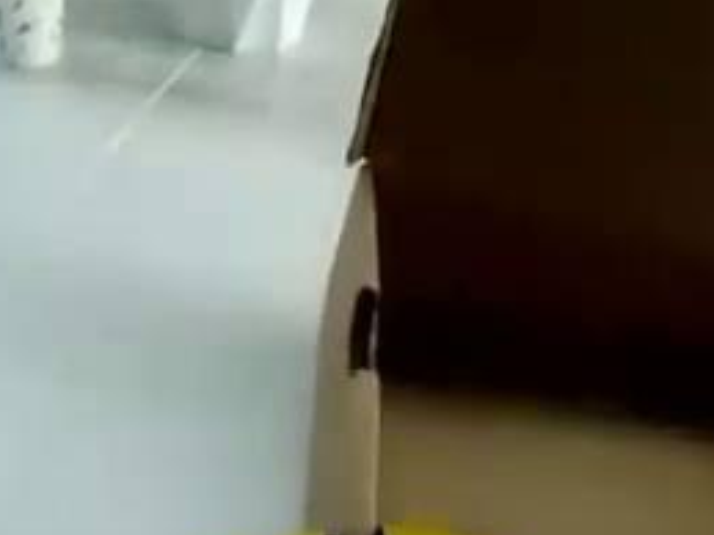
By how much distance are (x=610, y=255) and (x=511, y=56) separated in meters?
0.10

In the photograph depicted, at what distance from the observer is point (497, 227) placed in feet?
0.73

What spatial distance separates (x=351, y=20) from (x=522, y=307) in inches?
17.81

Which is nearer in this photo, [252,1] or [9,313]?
[9,313]

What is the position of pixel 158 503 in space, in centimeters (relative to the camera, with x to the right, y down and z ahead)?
(-7.0, 8.4, 18.7)

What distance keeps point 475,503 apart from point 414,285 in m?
0.09

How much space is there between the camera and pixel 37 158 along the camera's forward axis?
1.022 ft

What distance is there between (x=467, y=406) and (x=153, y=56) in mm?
372

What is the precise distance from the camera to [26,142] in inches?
12.64

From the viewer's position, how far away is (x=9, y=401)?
0.20m

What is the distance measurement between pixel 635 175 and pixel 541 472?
12.4cm

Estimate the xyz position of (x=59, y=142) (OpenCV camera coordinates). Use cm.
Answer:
(-18.7, -8.0, 32.8)

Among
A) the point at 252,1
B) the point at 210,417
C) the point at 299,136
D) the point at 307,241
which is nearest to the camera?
the point at 210,417

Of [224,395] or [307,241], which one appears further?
[307,241]

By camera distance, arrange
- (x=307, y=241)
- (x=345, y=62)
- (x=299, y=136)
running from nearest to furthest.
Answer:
1. (x=307, y=241)
2. (x=299, y=136)
3. (x=345, y=62)

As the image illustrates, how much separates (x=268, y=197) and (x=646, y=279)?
8.08 inches

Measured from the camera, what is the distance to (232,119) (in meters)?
0.38

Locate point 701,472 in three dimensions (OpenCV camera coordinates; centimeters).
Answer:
(16.4, 9.6, 22.9)

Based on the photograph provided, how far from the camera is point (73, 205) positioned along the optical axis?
289mm

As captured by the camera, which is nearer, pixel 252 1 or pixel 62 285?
pixel 62 285

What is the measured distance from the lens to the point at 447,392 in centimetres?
23.8

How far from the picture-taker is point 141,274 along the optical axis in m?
0.27

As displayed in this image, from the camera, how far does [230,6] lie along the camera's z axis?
440 mm
